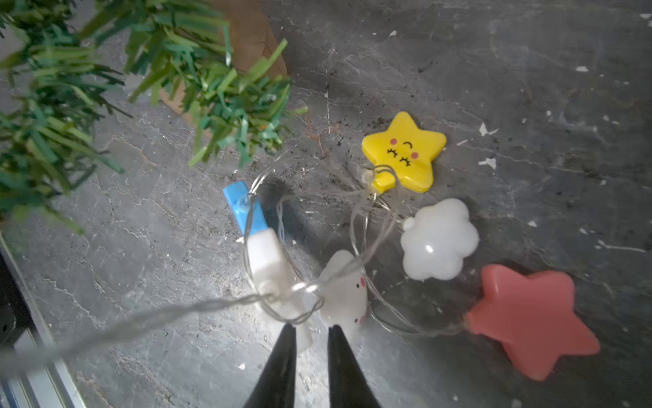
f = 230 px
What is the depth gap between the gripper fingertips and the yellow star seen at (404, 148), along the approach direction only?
Around 10.5cm.
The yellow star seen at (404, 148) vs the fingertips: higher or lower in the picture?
Higher.
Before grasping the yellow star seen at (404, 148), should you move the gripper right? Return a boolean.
True
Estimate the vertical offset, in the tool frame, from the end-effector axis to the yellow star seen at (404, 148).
4.8cm up.
